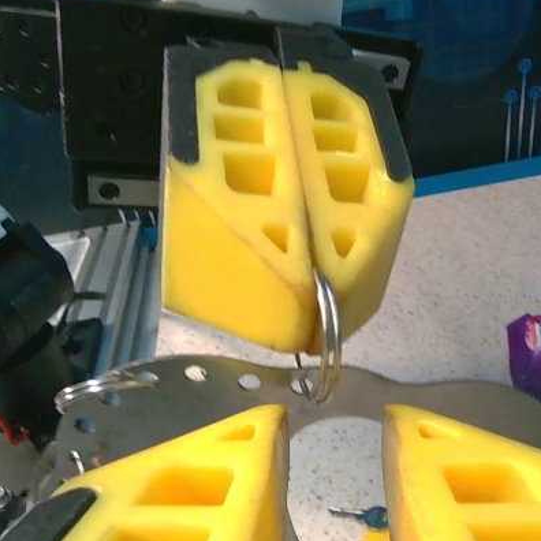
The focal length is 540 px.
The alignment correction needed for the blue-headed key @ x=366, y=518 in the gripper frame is 2.2 cm right and 22.6 cm down.
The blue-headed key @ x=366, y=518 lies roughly 27.0 cm from the fingertips.
